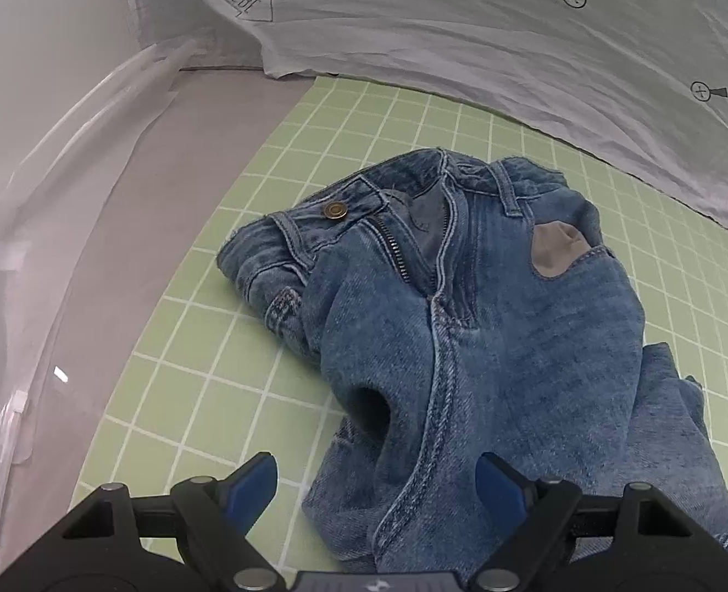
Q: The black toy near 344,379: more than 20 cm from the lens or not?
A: black toy not visible
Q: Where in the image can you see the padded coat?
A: no padded coat visible
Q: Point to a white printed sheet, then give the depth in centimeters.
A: 487,35, 39 cm
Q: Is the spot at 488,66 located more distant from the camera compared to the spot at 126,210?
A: yes
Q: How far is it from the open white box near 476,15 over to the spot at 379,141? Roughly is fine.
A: no open white box visible
